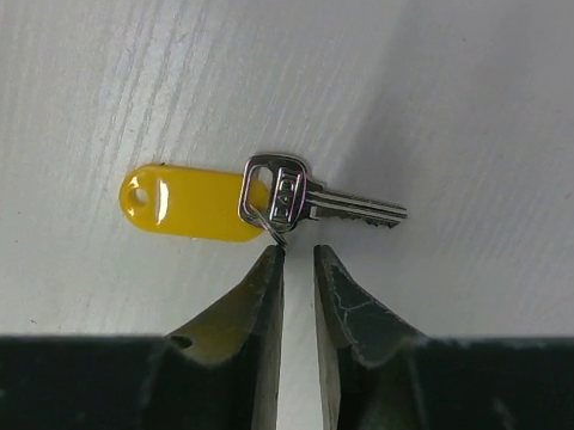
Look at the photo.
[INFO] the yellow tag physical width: 2.2cm.
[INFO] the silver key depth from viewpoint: 14.7cm.
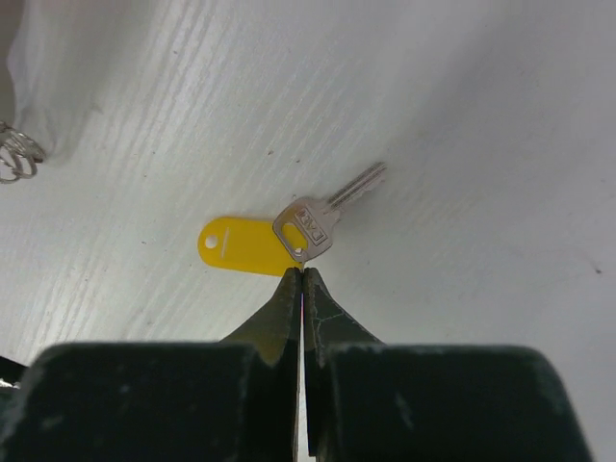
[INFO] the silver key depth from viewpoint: 15.8cm.
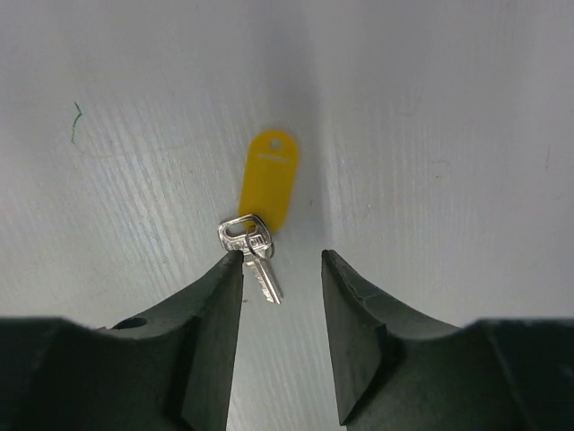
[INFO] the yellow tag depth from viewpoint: 15.5cm.
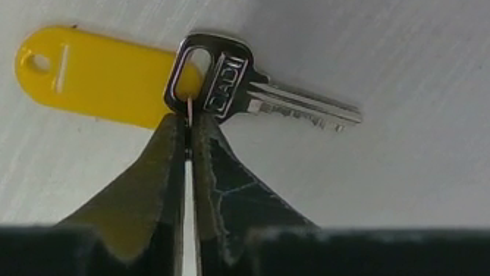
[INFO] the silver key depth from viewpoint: 14.9cm.
